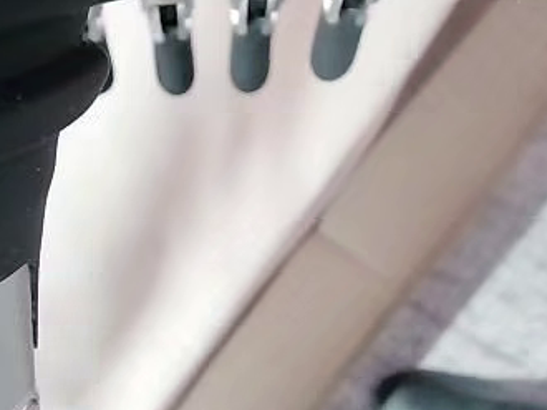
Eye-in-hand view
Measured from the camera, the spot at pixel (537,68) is 0.427 m away.
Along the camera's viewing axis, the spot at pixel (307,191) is 0.371 m out.
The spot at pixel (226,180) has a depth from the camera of 0.327 m.
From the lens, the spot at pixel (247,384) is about 0.381 m away.
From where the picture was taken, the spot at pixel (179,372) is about 0.357 m away.
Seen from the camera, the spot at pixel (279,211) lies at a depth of 0.360 m.
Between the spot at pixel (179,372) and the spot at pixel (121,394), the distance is 0.044 m.
